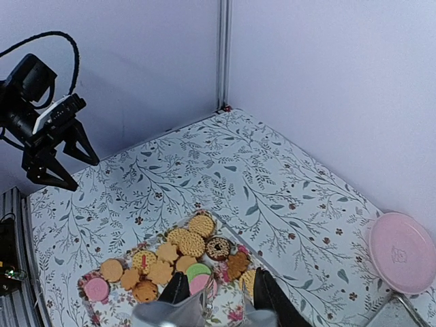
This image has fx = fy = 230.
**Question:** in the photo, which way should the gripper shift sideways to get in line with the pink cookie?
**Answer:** left

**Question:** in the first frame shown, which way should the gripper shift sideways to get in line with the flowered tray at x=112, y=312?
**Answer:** left

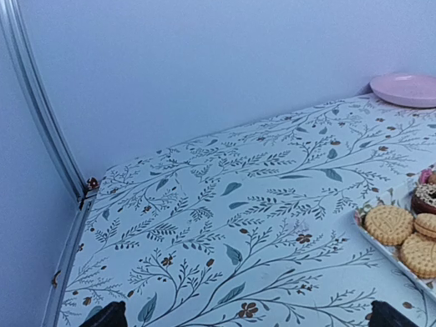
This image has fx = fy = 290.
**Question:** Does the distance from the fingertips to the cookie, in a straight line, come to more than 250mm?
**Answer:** No.

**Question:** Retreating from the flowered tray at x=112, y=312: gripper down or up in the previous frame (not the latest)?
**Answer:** up

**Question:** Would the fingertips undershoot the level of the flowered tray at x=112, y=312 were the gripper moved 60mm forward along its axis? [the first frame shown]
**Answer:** Yes.

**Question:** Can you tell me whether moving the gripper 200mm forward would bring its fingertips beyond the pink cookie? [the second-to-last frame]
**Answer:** Yes.

